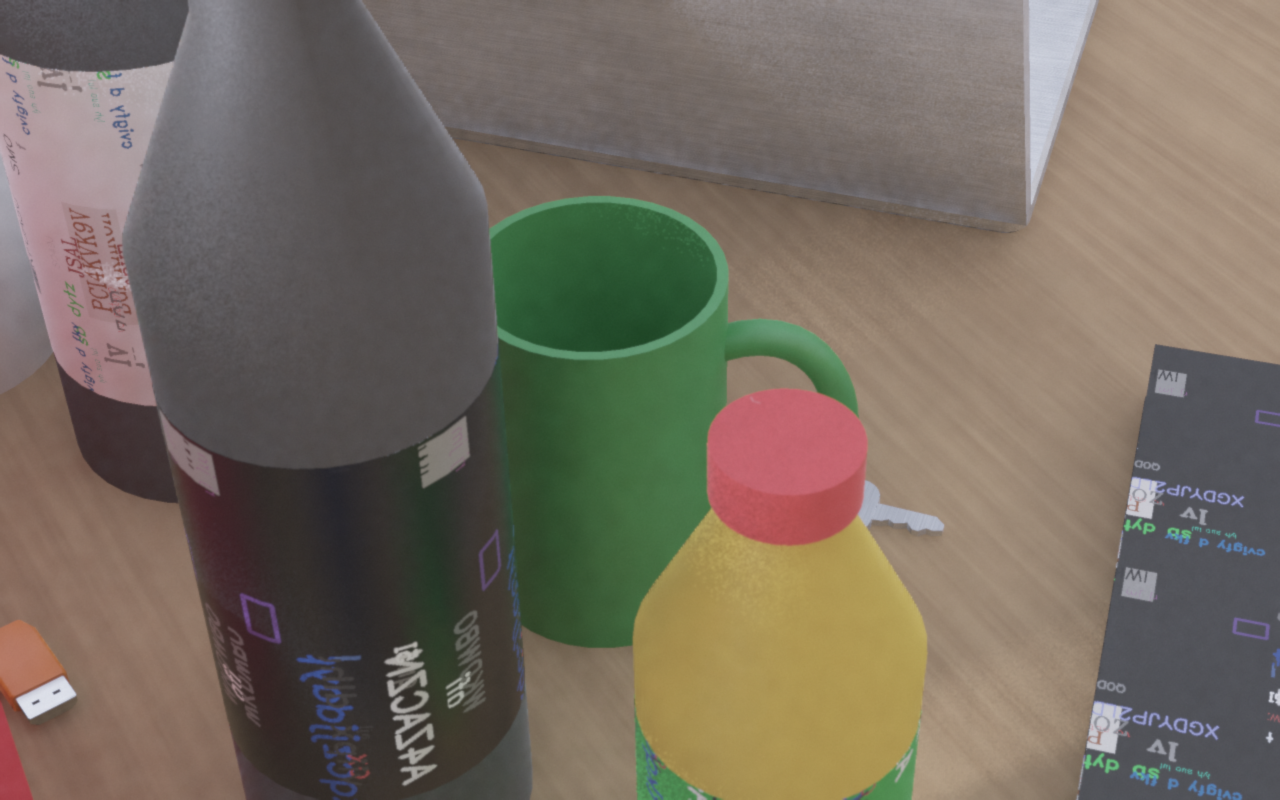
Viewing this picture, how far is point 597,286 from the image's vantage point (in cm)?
58.8

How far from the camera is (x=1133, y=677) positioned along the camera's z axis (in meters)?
0.55

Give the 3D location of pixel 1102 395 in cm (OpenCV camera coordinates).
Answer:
(15.0, -0.1, 66.7)

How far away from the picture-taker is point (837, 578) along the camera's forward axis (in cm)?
39.3

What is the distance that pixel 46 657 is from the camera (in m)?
0.58

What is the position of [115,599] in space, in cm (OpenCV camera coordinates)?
(-15.4, 5.9, 60.6)

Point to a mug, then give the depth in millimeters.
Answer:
[616, 410], 530 millimeters

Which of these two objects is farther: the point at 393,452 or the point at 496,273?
the point at 496,273

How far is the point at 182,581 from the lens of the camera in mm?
611

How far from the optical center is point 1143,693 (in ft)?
1.78

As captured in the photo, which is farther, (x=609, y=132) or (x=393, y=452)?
(x=609, y=132)

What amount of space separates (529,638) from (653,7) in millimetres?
199

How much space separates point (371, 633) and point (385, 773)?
49mm

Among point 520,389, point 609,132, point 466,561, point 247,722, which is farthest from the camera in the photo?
point 609,132

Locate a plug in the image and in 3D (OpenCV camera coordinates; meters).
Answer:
[32, 674], at (-0.170, 0.077, 0.574)

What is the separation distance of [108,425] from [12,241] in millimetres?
78

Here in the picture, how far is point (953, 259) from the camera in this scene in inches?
28.51

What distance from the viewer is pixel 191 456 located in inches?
17.20
